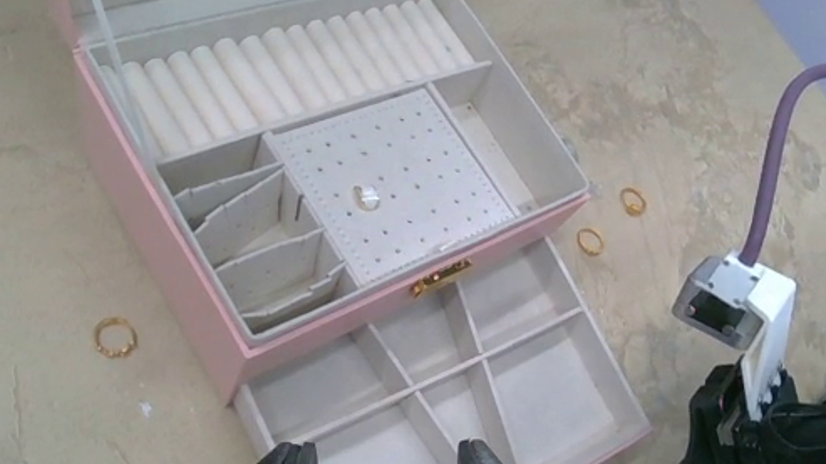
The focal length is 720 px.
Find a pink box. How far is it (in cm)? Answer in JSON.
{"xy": [340, 175], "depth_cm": 37.0}
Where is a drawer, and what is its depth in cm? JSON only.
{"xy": [488, 364], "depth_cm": 43.8}
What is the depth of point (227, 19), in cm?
37.4
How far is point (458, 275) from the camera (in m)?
0.38
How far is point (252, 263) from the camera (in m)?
0.33
